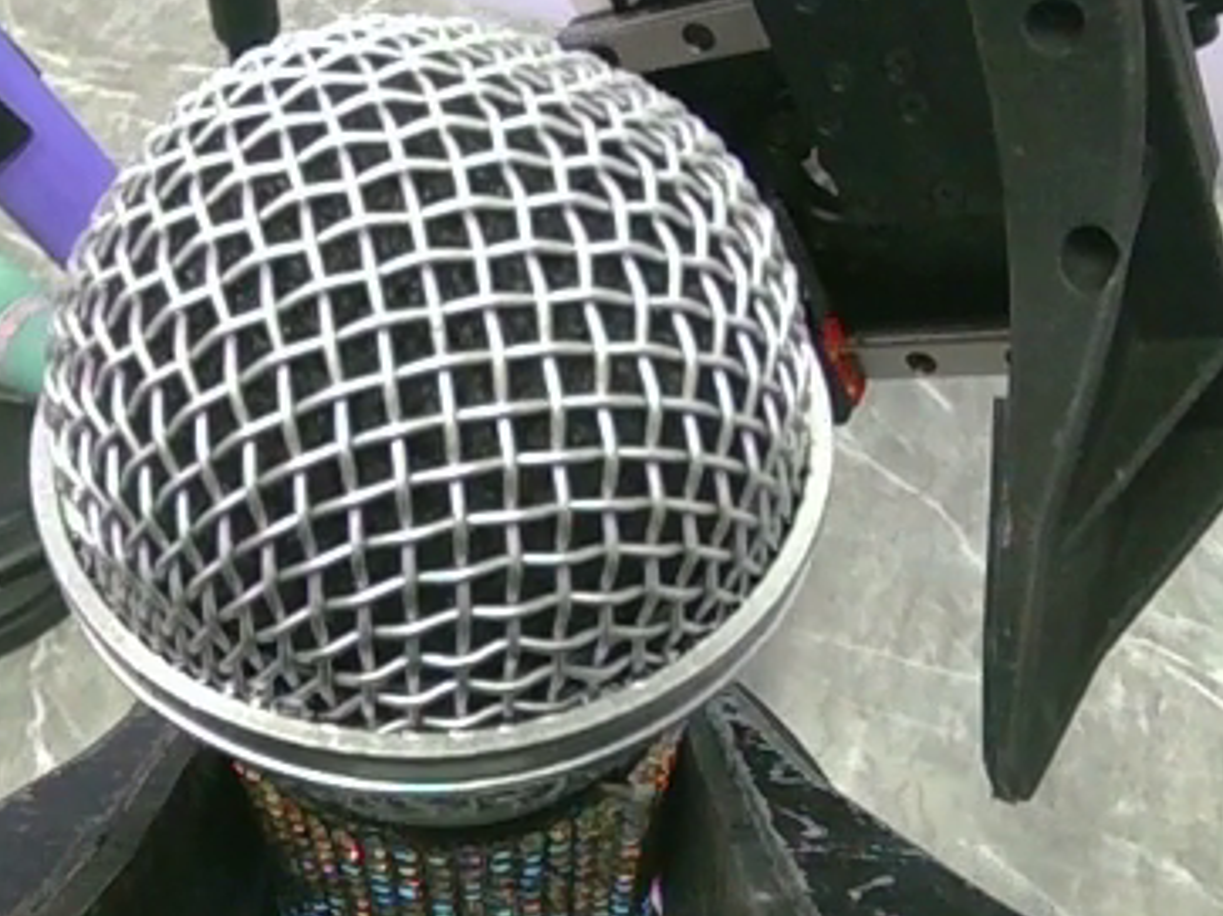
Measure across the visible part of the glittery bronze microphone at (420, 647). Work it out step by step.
Real span ≈ 4.3 cm
Opposite edges: (47, 543), (681, 721)
Span in pixels = √((681 − 47)² + (721 − 543)²) = 659 px
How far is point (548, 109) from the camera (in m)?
0.094
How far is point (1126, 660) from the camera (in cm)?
47.7
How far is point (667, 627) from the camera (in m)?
0.093
